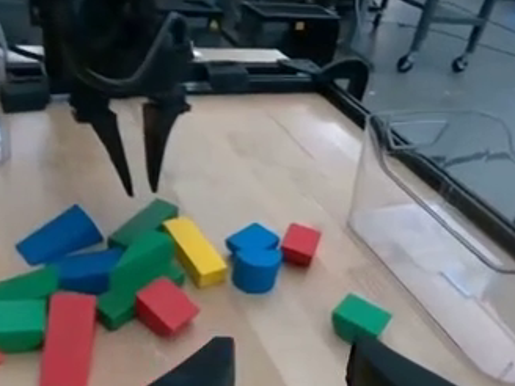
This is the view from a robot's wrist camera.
1. Could you check whether the gripper is right or left of the blue rectangular block at pixel (69, 233) in this image?
right
2. Is the green block at pixel (14, 319) hovering to the left of the claw?
Yes
3. In this photo, which way must the blue rectangular block at pixel (69, 233) travel vertically to reach the green block at pixel (14, 319): up or down?
down
